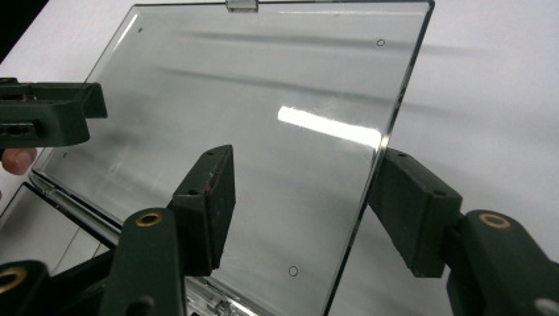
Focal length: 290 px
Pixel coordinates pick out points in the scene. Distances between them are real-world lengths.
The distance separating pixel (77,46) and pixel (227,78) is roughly 21.6 centimeters.
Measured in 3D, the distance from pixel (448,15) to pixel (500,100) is 5.6 centimeters.
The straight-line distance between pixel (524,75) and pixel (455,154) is 4.6 centimeters.
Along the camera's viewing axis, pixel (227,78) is 18.7 centimeters out.
